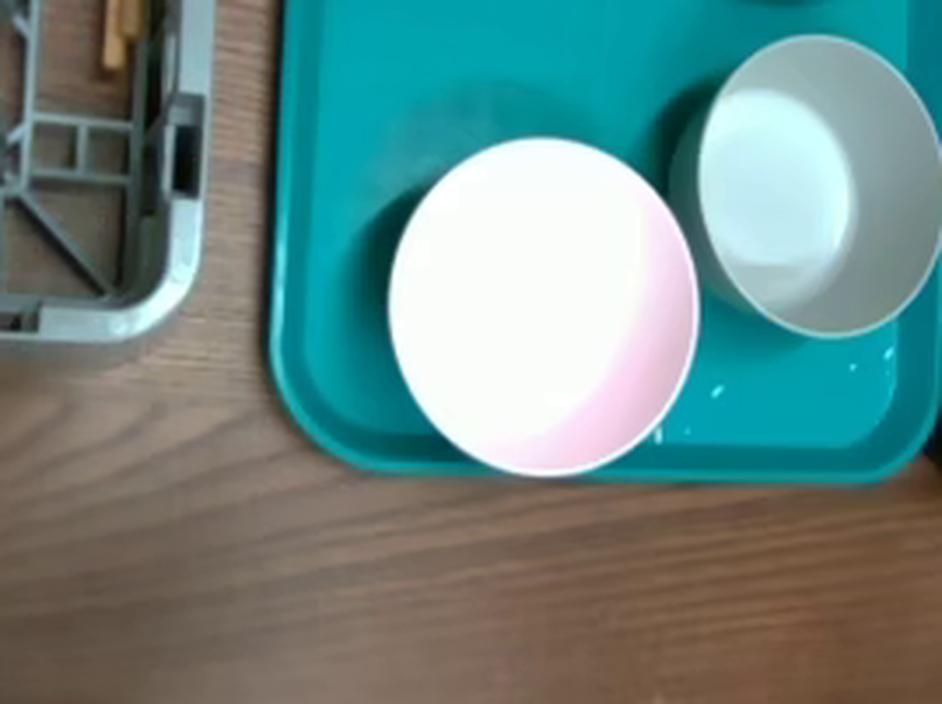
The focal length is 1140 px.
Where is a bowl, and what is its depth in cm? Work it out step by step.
Position in the image: (544, 278)
Opposite edges: (544, 141), (544, 474)
Size in the image = 474 - 141 = 333 px
Real size ≈ 12.0 cm
Distance = focal length * real size / size in the image = 1140 * 12.0 / 333 = 41.1 cm
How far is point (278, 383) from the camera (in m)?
0.405
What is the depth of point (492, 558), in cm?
45.0
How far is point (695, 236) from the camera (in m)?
0.456
